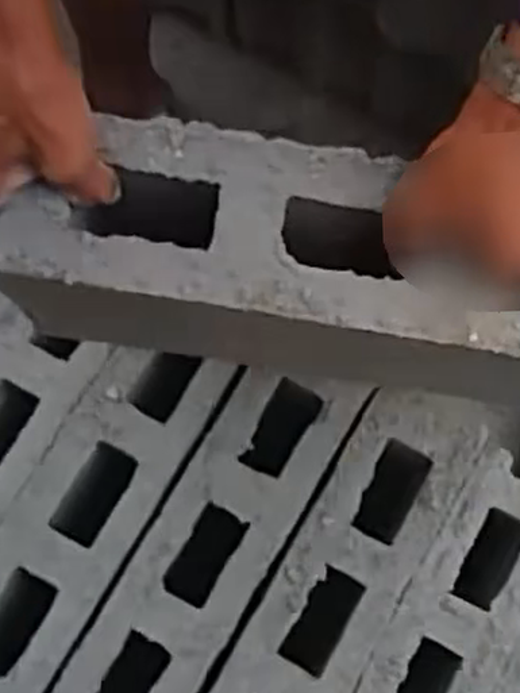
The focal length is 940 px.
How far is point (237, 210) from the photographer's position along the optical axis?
0.52m

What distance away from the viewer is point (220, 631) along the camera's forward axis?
734 millimetres

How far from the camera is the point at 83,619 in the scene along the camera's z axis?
73.6 centimetres

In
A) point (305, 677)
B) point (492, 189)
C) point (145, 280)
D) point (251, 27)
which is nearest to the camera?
point (492, 189)

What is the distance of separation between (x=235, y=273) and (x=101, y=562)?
33.5 centimetres

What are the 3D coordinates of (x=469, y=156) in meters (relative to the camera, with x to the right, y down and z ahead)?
(0.101, -0.091, 0.453)

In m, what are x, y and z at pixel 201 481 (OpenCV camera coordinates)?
(-0.047, 0.110, 0.767)

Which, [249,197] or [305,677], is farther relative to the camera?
[305,677]

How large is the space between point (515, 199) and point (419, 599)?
386 millimetres

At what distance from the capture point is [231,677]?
726 millimetres

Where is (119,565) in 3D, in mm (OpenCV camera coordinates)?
(-111, 173, 747)

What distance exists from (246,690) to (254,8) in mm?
658

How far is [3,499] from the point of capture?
761 mm

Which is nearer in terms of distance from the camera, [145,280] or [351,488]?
[145,280]

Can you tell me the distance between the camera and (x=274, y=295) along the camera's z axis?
51.3 cm

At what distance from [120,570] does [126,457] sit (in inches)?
3.57

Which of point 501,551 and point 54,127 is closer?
point 54,127

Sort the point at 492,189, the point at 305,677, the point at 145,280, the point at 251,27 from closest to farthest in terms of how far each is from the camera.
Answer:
the point at 492,189 → the point at 145,280 → the point at 305,677 → the point at 251,27

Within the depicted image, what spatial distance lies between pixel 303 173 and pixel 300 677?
1.320 ft

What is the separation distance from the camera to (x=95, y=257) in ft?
1.69

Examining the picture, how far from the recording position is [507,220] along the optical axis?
0.47 meters

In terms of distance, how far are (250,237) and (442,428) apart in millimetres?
324

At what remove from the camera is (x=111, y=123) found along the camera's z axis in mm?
527
